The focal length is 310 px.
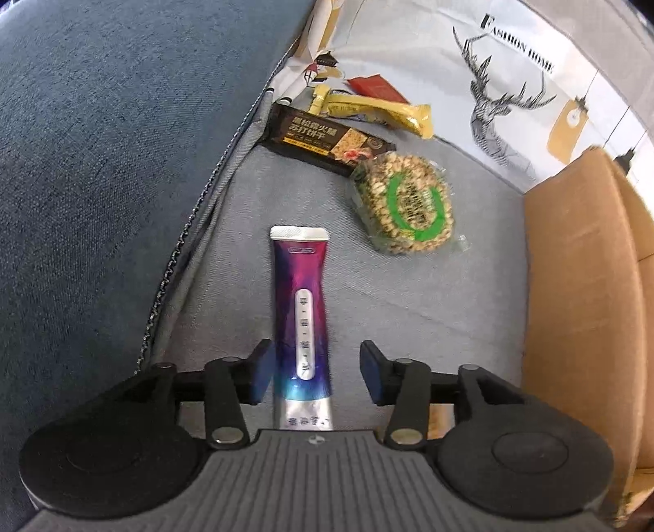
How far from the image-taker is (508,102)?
1.075 feet

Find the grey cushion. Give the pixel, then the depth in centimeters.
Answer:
(450, 303), 23.3 centimeters

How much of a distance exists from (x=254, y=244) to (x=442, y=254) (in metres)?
0.16

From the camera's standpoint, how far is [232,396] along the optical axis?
7.5cm

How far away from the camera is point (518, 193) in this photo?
1.022 ft

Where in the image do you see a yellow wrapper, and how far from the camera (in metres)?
(372,109), 0.247 metres

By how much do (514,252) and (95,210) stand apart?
342mm

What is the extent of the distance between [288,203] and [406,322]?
0.415 feet

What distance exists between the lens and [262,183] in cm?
22.7

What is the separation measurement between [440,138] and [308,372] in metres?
0.28

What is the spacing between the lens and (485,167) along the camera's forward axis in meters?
0.31

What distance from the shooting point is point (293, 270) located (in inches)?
7.74

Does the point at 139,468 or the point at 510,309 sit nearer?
the point at 139,468

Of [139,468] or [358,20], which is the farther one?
[358,20]

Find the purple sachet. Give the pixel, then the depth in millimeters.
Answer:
(301,323), 187 millimeters

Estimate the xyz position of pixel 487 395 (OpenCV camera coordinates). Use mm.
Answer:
(51, 36, 76)

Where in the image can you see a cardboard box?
(581, 311)

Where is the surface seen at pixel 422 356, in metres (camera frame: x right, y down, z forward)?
(0.078, 0.061, 0.213)

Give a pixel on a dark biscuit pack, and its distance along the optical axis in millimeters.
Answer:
(323, 139), 237 millimeters

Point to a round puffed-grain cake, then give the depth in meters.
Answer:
(403, 203), 0.213 meters

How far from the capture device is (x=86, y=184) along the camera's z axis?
6.9cm

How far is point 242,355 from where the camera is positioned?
0.18 meters
